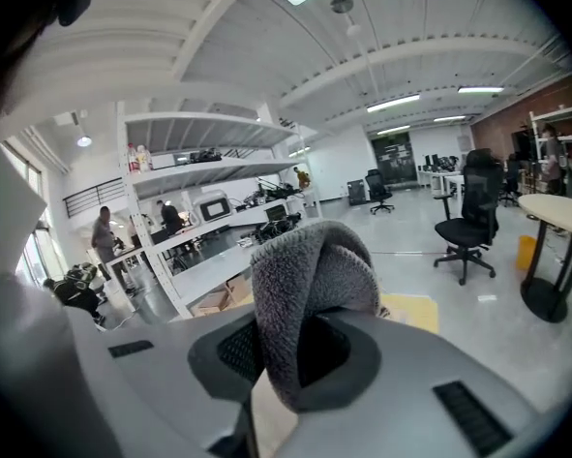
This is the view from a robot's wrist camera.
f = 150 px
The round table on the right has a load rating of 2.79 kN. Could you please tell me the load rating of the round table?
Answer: The round table has a load rating of 2.79 kN.
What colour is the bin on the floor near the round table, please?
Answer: Yellow-orange
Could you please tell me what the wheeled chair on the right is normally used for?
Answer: It is normally used for sitting on, usually while working at a desk.
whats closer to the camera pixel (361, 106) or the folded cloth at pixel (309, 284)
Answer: The folded cloth at pixel (309, 284).
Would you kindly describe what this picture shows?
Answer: A gripper holds a fuzzy grey cloth in a bright, open workspace with white shelves, black office chairs, a round table and a few people in the background.
